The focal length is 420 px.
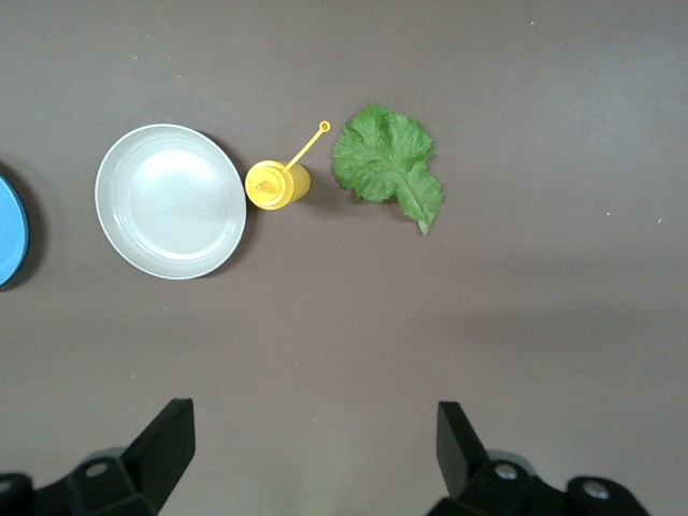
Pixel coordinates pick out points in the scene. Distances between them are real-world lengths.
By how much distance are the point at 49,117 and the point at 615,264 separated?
29.98 inches

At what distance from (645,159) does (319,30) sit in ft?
1.40

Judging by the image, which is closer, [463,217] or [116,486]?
[116,486]

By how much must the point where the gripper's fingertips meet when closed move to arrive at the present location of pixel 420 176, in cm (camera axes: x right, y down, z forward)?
(10.3, -16.2, 35.1)

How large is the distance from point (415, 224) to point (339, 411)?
0.29 m

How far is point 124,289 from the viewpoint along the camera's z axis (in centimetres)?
58.8

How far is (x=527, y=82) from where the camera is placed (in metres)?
0.49

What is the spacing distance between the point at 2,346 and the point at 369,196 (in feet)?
1.95

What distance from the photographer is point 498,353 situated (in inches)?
22.41

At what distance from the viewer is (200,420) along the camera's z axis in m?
0.62

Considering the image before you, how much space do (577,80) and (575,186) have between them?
0.12 meters

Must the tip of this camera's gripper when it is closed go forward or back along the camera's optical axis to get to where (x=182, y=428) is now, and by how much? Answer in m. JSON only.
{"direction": "back", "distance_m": 0.024}

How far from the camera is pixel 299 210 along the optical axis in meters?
0.55

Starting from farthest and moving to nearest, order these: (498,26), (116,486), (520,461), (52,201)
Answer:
(520,461)
(52,201)
(498,26)
(116,486)

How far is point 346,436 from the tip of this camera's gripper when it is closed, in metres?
0.49

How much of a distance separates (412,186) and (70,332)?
1.757 feet

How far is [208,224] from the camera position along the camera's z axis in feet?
1.81

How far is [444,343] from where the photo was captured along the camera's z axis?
571 millimetres

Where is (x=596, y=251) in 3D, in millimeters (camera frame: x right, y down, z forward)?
(320, -11, 530)

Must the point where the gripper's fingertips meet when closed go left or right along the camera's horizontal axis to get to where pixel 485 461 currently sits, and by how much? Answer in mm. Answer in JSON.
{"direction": "right", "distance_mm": 48}

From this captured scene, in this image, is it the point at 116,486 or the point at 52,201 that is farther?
the point at 52,201

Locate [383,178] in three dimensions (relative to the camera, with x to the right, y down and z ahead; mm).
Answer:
(45, -99, 513)

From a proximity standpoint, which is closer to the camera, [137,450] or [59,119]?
[137,450]

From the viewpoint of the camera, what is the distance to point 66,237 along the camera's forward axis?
0.58 meters

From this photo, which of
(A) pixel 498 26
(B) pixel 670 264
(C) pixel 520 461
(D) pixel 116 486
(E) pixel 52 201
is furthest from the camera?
(C) pixel 520 461

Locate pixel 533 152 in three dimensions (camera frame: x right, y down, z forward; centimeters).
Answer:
(23.1, -13.3, 51.0)

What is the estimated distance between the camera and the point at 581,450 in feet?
1.95
